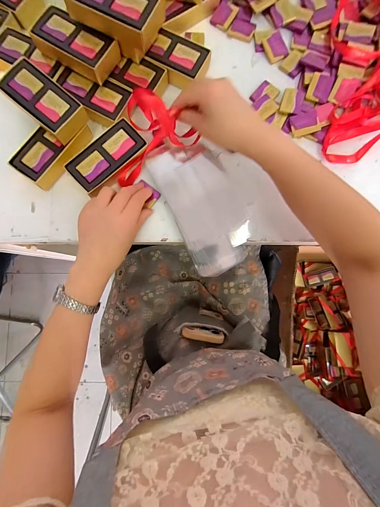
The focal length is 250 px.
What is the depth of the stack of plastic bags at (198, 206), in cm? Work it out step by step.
Opposite edges: (169, 151), (227, 270)
Physical span ≈ 19.7 cm
Apparent span = √((227 − 169)² + (270 − 151)²) = 132 px
Distance from the camera = focal length × physical span / apparent span = 250 × 19.7 / 132 = 37.3 cm
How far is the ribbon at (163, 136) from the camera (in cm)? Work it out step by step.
Opposite edges: (134, 89), (134, 182)
Physical span ≈ 13.2 cm
Apparent span = 182 − 89 = 93 px
Distance from the camera = focal length × physical span / apparent span = 250 × 13.2 / 93 = 35.5 cm
